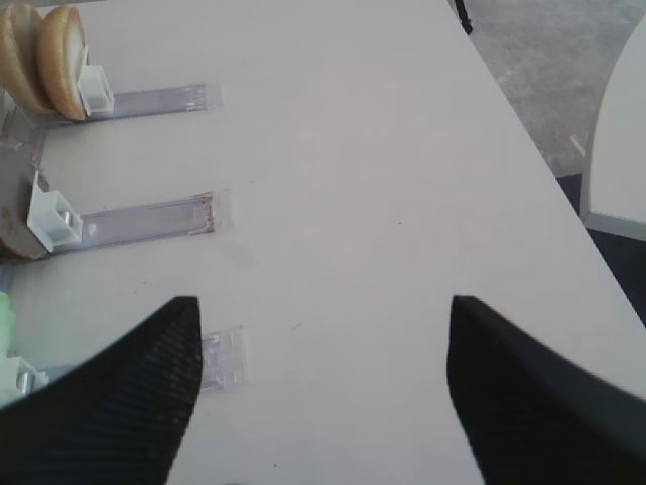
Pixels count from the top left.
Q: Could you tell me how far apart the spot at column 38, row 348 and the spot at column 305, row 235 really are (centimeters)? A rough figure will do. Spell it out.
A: eighteen centimetres
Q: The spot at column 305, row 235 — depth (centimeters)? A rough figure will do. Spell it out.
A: thirty-five centimetres
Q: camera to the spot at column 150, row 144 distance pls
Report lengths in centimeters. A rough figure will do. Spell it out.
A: forty centimetres
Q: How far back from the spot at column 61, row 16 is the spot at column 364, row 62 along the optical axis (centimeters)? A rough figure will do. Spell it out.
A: thirteen centimetres
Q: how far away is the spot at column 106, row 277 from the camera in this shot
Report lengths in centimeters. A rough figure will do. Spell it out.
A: thirty-two centimetres
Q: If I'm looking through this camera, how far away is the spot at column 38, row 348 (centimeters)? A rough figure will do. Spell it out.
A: twenty-nine centimetres
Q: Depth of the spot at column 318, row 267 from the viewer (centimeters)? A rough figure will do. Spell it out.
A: thirty-four centimetres
